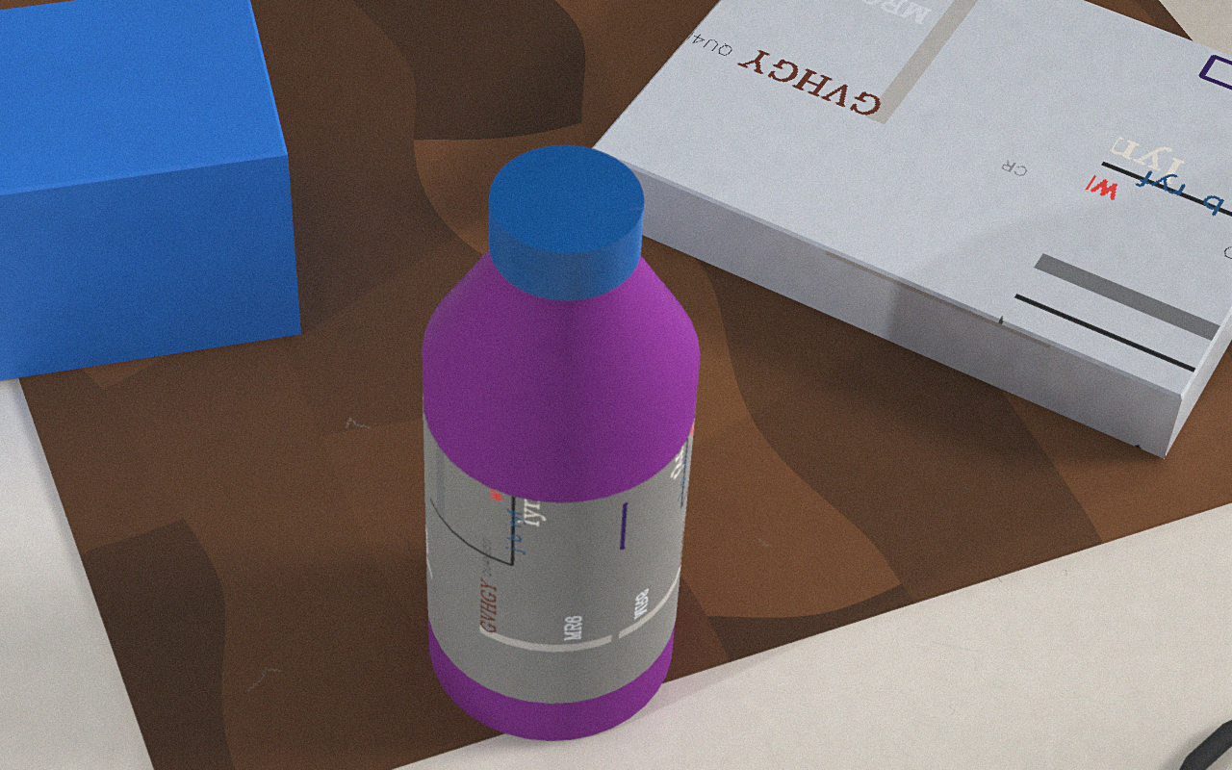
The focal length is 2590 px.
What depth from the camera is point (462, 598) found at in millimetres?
561

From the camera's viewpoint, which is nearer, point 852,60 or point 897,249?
point 897,249

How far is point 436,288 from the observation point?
0.682m

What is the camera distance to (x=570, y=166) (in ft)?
1.661

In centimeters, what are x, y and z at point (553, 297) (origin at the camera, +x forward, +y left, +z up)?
(50.0, 1.2, 1.7)

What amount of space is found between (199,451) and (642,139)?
14.5 centimetres

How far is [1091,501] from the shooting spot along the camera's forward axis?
0.642 meters

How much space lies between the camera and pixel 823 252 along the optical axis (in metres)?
0.665

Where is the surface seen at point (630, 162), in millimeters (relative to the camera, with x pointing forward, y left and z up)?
(682, -4, 59)

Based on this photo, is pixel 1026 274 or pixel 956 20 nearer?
pixel 1026 274

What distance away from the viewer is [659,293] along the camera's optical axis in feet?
1.714

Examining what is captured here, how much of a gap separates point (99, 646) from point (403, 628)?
71 millimetres

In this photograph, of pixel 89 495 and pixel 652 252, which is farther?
pixel 652 252

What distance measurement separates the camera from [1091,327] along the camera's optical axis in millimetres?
649

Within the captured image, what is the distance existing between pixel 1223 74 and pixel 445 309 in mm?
284

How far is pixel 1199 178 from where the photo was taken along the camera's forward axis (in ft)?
2.253

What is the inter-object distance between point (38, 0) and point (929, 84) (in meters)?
0.259

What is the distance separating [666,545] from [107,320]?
0.173 metres

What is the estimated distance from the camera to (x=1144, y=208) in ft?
2.225

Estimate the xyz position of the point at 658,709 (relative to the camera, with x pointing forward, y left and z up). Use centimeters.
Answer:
(59.7, -1.0, -7.5)

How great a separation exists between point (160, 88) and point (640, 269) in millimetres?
173
